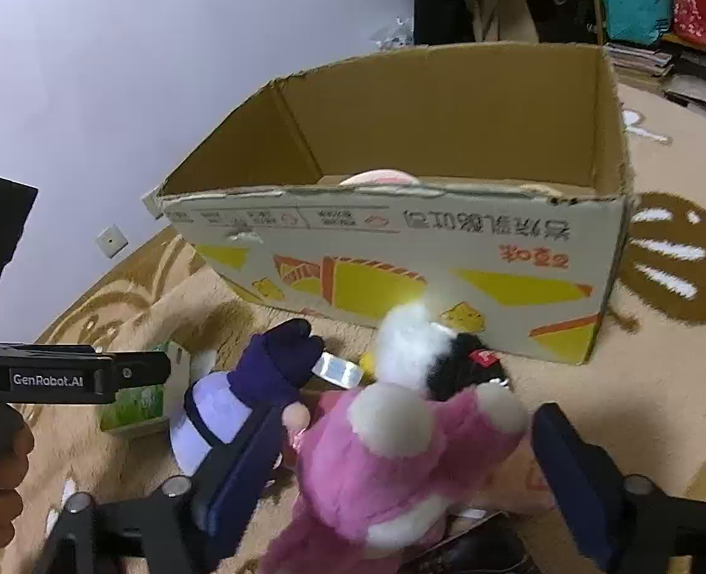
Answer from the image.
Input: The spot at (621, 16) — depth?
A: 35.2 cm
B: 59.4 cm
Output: B
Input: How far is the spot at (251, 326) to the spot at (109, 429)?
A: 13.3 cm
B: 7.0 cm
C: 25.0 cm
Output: A
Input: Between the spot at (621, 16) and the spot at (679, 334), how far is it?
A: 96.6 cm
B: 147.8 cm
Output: A
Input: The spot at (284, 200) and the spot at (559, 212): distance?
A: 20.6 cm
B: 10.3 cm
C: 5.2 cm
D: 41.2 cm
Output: B
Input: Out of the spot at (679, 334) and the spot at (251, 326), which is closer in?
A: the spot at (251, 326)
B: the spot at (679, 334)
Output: B
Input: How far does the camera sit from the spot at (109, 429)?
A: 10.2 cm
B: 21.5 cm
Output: B
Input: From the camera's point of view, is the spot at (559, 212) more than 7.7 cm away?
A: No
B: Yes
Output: B
